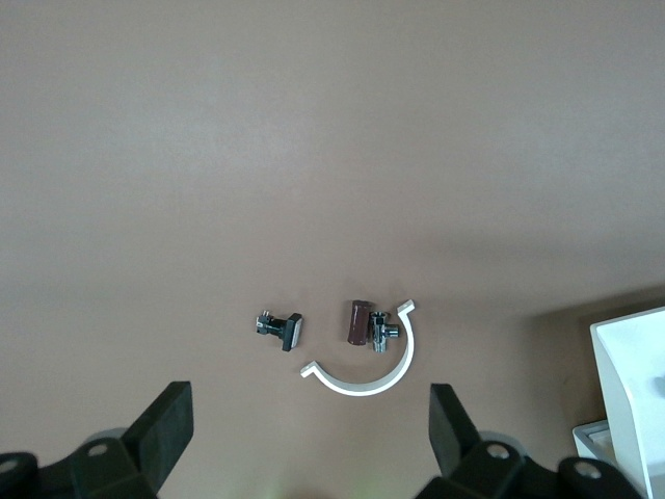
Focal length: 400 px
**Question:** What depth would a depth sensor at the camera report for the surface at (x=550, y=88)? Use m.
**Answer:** 0.541 metres

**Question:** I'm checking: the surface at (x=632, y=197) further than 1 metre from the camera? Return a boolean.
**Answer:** False

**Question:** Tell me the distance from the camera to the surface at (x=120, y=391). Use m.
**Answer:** 0.645 metres

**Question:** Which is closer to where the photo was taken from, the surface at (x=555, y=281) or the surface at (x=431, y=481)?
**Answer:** The surface at (x=431, y=481)

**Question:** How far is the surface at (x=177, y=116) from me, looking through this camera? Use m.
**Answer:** 0.568 metres

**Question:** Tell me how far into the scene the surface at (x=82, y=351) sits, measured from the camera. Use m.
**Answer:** 0.636 metres

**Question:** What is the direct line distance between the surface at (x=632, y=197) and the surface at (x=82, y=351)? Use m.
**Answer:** 0.857 metres

